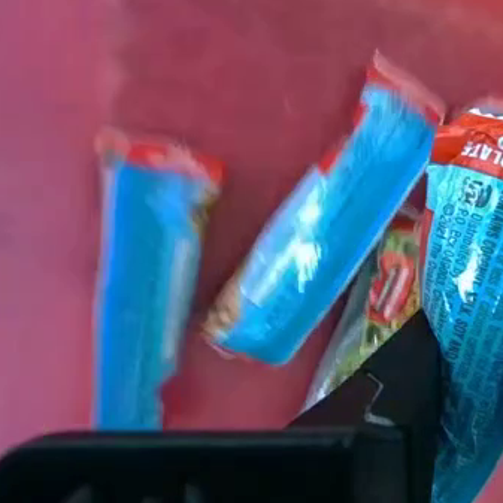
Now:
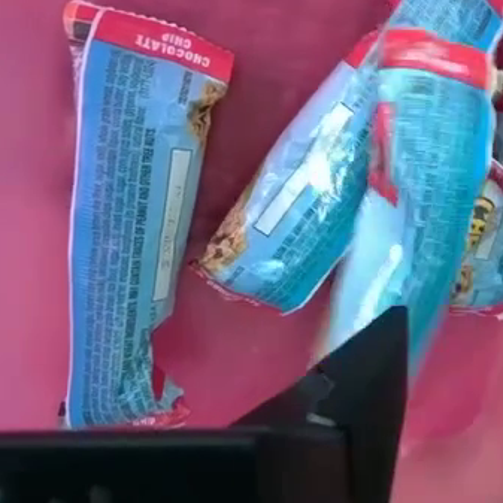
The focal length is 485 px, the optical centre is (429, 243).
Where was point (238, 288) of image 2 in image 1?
[234, 348]
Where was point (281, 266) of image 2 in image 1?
[270, 329]
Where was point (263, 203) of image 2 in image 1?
[255, 281]
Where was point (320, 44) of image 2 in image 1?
[294, 149]
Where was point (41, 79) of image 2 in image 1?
[77, 190]
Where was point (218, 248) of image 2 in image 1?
[218, 318]
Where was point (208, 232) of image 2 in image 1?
[207, 303]
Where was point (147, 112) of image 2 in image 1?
[159, 214]
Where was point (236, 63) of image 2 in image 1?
[226, 169]
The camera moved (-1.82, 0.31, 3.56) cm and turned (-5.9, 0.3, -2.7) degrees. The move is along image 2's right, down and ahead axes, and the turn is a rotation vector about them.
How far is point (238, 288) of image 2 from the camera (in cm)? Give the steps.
In image 1: (234, 348)
Lens distortion: small
Without the rotation = (234, 348) rotated by (5.9, -0.3, 2.7) degrees = (231, 288)
Parallax in x = 231 − 238 = -7 px, too small to triangulate
Estimated depth ≈ 15.1 cm
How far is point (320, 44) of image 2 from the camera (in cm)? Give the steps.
In image 1: (294, 149)
Lens distortion: small
Without the rotation = (294, 149) rotated by (5.9, -0.3, 2.7) degrees = (294, 89)
Parallax in y = 89 − 44 = 45 px
Pixels from centre = 89 − 243 = -154 px
Depth = (focal length × move down − pixels from centre × move ahead) / parallax = (485 × 0.31 − (-154) × 3.56) / 45 = (150.35 − (-548.24)) / 45 = 698.59 / 45 = 15.5 cm
